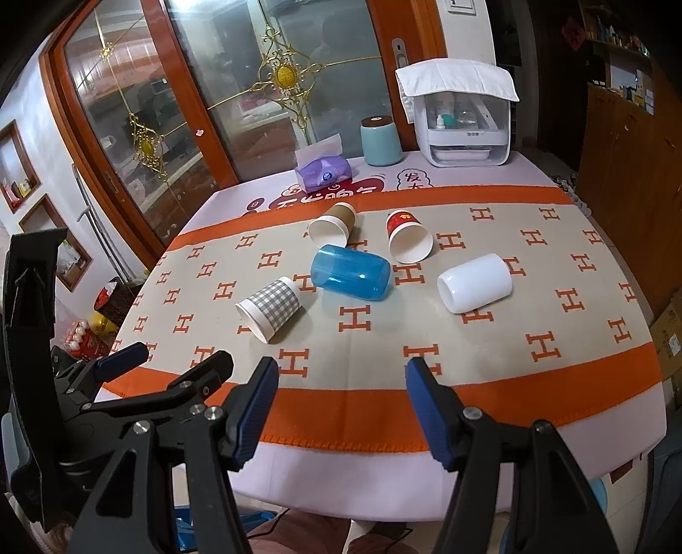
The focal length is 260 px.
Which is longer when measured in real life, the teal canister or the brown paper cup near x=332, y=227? The teal canister.
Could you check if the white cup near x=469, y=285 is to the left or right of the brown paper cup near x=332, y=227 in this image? Right.
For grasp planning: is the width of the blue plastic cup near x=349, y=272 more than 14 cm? No.
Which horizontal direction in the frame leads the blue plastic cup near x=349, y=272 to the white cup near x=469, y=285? Right.
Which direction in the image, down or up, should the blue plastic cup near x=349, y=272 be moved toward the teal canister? Up.
